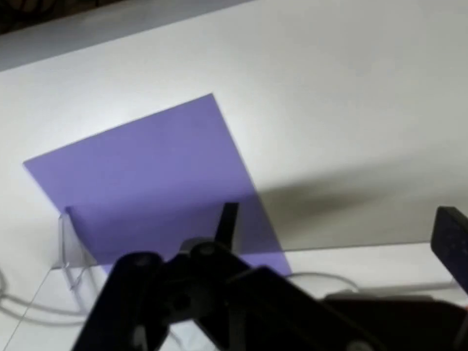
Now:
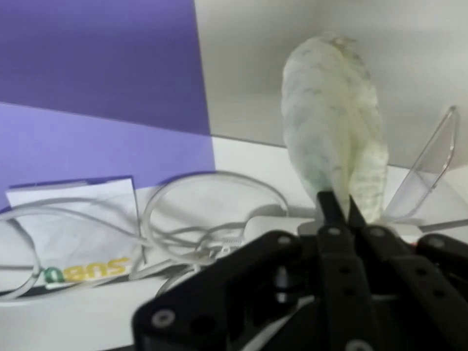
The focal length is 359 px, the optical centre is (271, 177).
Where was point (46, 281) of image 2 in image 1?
out of view
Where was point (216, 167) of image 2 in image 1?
[293, 271]
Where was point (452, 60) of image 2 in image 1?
[467, 154]
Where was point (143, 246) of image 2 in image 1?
hidden
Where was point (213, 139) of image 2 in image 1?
[286, 253]
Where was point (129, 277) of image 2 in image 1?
out of view
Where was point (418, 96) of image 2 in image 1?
[446, 186]
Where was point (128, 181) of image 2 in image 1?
hidden
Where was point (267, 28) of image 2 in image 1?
[306, 176]
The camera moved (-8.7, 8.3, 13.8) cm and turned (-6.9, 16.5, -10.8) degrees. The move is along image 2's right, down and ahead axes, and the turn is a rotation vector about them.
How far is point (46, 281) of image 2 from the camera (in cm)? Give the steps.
Same point in image 1: out of view, so can't triangulate
Depth by eye ≈ 45.2 cm
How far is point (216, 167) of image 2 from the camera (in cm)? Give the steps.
Same point in image 1: (293, 271)
Lens distortion: small
Without the rotation = (293, 271) rotated by (6.9, -16.5, 10.8) degrees = (175, 221)
Parallax in y = 221 - 167 = 54 px
Pixels from centre = 221 - 177 = 44 px
Depth = (focal length × move down - pixels from centre × move ahead) / parallax = (359 × 8.3 - 44 × 13.8) / 54 = (2979.7 - 607.2) / 54 = 2372.5 / 54 = 43.9 cm
